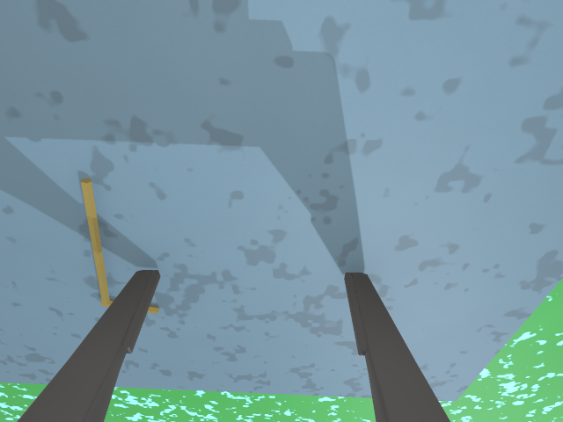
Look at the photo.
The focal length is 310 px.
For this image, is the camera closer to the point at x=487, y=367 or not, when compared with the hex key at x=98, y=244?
No

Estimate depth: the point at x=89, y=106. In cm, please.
It's about 8.8 cm away.

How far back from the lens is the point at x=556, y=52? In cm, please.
7.7 cm from the camera.

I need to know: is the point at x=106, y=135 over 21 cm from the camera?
No

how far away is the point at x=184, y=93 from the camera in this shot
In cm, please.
It's roughly 8.5 cm from the lens.

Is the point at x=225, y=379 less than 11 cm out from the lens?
No

